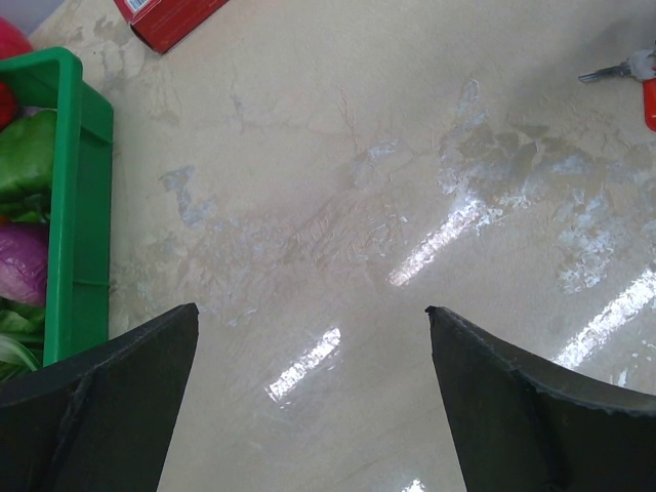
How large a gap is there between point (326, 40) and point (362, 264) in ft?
0.632

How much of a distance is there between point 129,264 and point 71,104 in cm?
13.1

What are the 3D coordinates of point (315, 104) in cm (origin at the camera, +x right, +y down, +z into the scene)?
(-1.6, -11.9, 32.6)

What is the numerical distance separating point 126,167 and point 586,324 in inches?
15.05

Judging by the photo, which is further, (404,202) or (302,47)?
(302,47)

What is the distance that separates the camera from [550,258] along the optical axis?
27.0 centimetres

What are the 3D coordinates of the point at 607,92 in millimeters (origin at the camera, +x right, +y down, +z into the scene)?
(194, -111, 280)

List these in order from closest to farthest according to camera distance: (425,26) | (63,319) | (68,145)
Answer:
(63,319) < (68,145) < (425,26)

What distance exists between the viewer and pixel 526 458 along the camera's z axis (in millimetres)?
76

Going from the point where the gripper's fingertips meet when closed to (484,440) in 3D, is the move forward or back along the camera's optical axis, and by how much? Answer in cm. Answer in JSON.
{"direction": "back", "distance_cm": 5.2}

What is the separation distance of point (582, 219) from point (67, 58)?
40.0 cm

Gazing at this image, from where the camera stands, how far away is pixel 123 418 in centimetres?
9.5

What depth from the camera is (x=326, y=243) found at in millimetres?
304

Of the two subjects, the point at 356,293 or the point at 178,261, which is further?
the point at 178,261

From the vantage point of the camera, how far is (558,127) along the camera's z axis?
28.3 cm

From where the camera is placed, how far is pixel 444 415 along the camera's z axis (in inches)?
10.51

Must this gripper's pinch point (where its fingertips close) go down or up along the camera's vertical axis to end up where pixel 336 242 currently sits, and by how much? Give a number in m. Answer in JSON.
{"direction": "up", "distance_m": 0.030}

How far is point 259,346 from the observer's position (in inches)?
11.84

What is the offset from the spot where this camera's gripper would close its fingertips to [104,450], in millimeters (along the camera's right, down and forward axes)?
(-42, 20, -61)

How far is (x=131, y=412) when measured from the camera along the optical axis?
0.099m

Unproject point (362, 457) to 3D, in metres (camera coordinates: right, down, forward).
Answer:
(0.019, 0.143, 0.273)

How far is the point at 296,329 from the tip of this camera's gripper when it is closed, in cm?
15.4

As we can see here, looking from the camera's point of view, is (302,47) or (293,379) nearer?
(293,379)

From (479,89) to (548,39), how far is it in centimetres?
6.3

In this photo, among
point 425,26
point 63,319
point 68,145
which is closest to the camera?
point 63,319

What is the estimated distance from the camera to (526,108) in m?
0.290

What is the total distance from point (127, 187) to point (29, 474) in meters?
0.325
